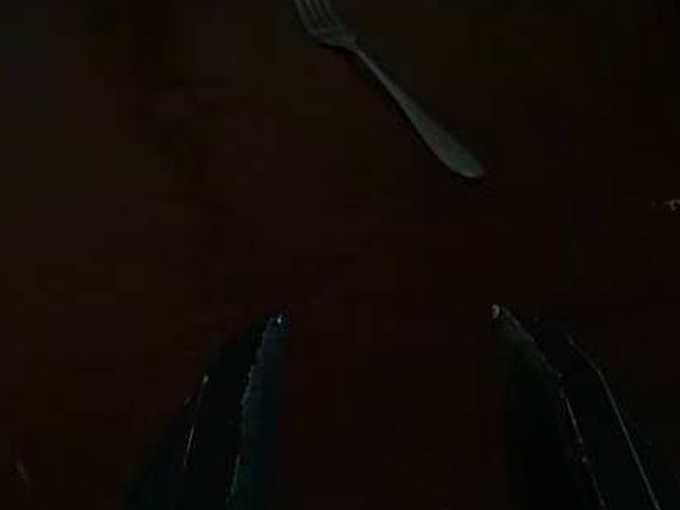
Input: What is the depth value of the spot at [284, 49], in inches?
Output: 13.8 inches
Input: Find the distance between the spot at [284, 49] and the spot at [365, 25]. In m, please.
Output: 0.057 meters
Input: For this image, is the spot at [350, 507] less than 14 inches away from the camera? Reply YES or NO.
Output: YES
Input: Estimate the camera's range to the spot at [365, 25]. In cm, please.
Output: 38.1 centimeters
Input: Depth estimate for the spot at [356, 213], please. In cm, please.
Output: 26.9 centimeters
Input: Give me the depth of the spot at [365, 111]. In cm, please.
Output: 32.1 centimeters
